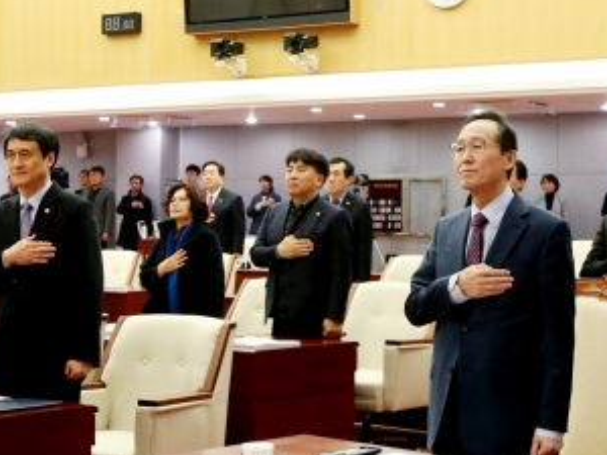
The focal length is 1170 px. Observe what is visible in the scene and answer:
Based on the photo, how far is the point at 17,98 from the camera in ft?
46.8

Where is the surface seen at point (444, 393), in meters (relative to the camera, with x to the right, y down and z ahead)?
(0.37, 0.44, 3.07)

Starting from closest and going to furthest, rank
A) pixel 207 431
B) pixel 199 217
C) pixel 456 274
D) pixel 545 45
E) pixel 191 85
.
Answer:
pixel 456 274
pixel 207 431
pixel 199 217
pixel 545 45
pixel 191 85

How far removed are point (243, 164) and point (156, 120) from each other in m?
1.25

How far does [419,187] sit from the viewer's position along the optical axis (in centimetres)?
1360

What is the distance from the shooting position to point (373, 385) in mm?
5714

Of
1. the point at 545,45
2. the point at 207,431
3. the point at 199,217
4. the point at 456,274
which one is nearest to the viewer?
the point at 456,274

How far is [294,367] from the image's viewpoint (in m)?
5.19

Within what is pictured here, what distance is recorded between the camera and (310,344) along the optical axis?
5310mm

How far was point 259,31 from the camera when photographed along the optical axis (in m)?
12.5

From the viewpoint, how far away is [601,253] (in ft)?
16.2

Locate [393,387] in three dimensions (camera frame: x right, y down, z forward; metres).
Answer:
(0.43, 0.78, 5.64)

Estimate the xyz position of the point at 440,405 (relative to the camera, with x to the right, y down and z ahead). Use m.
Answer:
(0.36, 0.47, 3.06)

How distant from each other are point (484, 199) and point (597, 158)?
9533mm

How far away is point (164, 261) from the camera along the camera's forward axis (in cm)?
583

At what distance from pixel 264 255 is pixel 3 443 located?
2.33 metres

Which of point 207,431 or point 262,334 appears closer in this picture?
point 207,431

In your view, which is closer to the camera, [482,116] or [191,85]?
[482,116]

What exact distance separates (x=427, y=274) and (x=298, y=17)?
9.10 meters

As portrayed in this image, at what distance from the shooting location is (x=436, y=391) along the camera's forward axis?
3.11m

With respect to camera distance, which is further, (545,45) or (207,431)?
(545,45)

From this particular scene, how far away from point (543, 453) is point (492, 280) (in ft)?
1.56

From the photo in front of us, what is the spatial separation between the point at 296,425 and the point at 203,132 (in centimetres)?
1038
